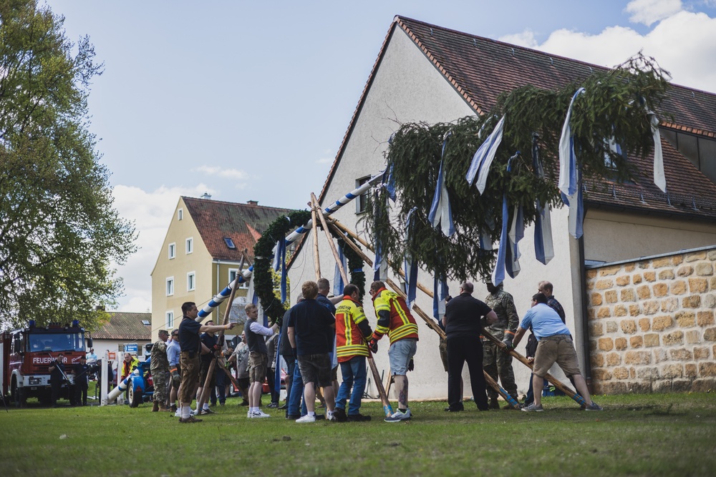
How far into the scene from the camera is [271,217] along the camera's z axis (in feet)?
200

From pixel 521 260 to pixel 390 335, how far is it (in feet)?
24.7

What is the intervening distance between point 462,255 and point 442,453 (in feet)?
18.5

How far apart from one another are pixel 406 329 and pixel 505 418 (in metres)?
1.79

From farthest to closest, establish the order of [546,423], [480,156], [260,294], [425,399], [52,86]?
[52,86]
[425,399]
[260,294]
[480,156]
[546,423]

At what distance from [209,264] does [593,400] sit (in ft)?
137

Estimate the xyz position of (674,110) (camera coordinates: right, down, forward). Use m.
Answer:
(9.16, -3.70, 24.44)

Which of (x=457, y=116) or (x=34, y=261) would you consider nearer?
(x=457, y=116)

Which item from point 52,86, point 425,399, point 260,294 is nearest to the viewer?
point 260,294

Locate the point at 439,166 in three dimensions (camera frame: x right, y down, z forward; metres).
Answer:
(1.15, -1.03, 12.02)

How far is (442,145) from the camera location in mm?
12047

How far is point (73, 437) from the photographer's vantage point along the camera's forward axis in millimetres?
10430

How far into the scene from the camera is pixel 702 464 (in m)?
5.76

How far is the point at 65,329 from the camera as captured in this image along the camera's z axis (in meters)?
27.5

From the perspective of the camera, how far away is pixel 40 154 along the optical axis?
94.0 feet

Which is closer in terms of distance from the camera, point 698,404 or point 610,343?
point 698,404

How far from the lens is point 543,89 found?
36.1 feet

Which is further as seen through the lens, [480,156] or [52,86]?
[52,86]

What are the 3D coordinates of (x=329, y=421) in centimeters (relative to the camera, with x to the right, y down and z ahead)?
(-39, 247, 1139)

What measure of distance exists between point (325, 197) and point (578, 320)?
10586 millimetres

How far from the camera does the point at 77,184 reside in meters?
30.4

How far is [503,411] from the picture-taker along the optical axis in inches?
481

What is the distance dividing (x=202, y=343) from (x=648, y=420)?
762 cm
